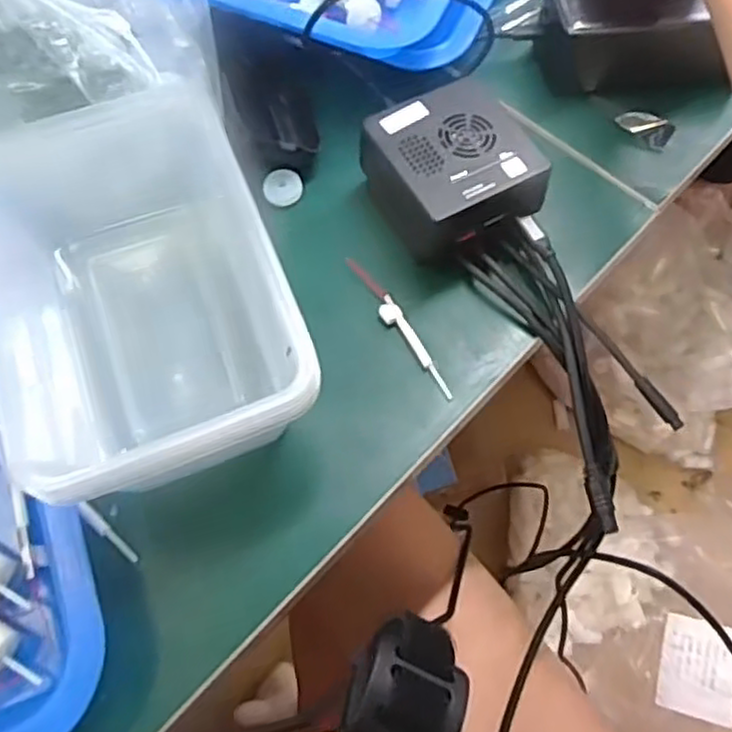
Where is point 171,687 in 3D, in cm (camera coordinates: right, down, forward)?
(-7.9, 13.2, 30.6)

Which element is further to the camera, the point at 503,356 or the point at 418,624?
the point at 503,356

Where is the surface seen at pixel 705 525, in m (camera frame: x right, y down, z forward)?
(0.496, 0.232, 1.032)

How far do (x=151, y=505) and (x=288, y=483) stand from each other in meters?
0.062

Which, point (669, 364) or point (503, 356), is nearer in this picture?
point (503, 356)

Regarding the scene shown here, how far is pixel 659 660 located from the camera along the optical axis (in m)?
0.813

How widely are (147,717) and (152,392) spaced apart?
0.135 m

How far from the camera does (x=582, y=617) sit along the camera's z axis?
947 millimetres

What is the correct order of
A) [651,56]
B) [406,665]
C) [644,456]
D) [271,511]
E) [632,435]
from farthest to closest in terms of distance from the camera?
[644,456] > [632,435] > [651,56] > [271,511] > [406,665]

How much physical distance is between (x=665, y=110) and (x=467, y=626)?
0.359 m

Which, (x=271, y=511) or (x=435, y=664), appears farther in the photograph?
(x=271, y=511)

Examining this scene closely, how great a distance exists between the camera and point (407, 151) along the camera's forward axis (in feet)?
1.172

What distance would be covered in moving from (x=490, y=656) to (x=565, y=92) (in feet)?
1.229

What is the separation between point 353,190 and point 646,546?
2.632 ft

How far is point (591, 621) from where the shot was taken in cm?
94.5

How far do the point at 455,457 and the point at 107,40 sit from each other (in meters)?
0.804

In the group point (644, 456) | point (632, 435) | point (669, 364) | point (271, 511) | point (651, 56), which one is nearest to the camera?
point (271, 511)

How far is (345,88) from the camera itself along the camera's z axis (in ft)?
1.418

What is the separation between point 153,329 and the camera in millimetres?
353

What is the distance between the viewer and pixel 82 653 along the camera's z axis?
27.9 cm

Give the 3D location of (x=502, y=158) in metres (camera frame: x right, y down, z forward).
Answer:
(0.069, -0.105, 0.354)

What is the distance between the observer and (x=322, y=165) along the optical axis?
0.414 m

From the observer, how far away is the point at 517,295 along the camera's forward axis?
1.229 ft
